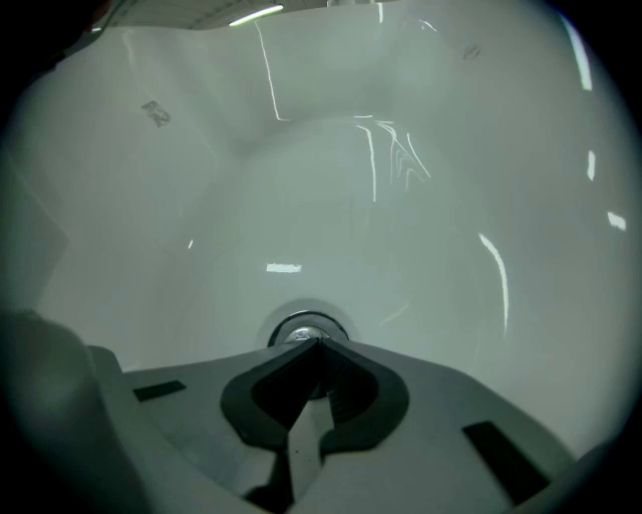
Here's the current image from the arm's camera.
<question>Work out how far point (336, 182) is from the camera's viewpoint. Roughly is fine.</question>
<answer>0.32m</answer>
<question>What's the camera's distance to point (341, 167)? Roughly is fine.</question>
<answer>0.32m</answer>
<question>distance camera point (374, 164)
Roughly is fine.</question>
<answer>0.32m</answer>
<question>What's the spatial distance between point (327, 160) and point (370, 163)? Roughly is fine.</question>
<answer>0.10m</answer>
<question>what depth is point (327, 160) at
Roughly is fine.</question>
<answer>0.32m</answer>
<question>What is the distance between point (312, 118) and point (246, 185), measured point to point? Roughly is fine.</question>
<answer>0.29m</answer>
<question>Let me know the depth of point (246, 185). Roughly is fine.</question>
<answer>0.31m</answer>
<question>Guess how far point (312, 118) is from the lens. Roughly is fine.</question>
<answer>0.35m</answer>
